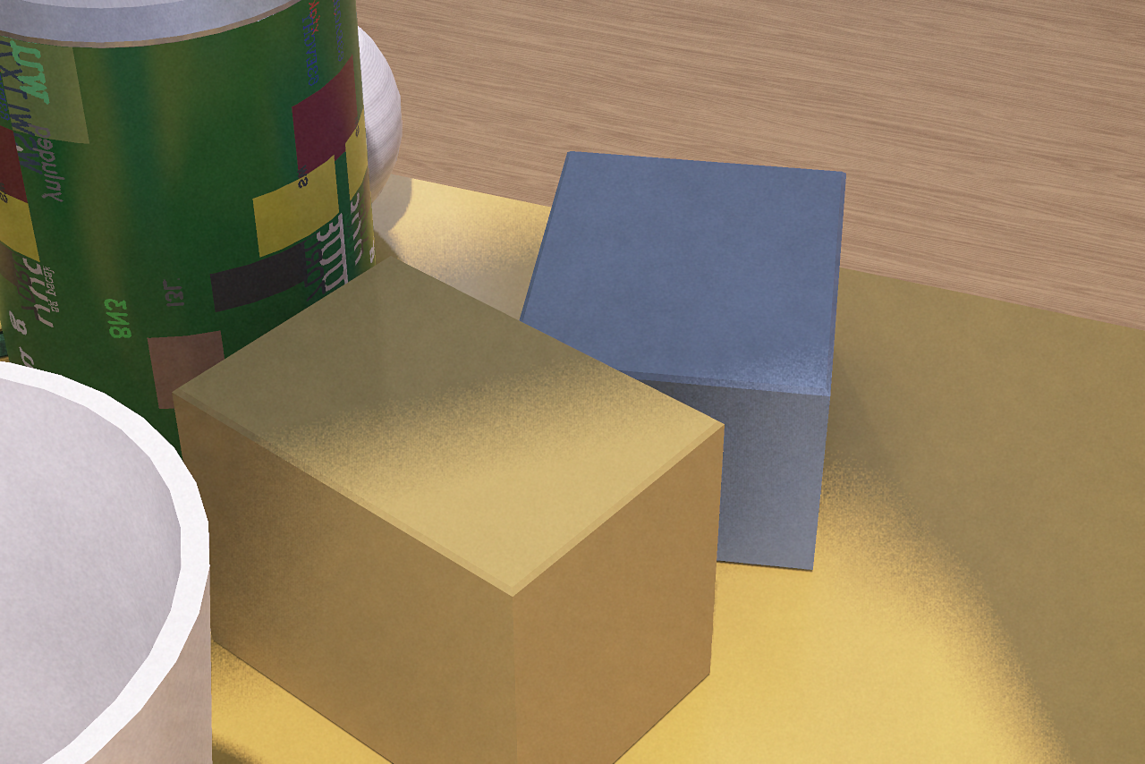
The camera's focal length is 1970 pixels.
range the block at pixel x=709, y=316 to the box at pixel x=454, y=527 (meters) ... 0.09
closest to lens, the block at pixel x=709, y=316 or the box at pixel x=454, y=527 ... box
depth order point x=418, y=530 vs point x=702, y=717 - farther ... point x=702, y=717
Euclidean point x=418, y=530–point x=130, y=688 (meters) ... 0.10
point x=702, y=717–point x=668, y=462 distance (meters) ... 0.06
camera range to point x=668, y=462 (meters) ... 0.31
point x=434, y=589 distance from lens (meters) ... 0.30
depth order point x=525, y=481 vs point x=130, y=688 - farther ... point x=525, y=481
